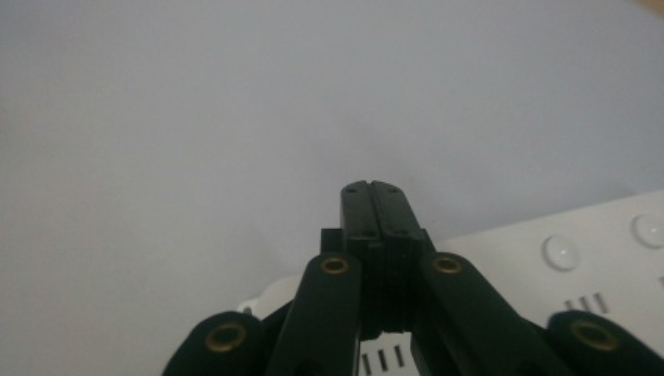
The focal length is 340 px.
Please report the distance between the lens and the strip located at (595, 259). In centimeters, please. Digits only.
13.5

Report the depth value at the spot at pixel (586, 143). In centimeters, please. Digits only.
19.1

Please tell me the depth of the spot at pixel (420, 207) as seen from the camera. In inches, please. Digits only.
7.0

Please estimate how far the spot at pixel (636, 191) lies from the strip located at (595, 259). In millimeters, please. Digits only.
78

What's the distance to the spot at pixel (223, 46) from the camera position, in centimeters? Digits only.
22.0

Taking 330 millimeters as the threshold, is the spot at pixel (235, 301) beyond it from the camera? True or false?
False.

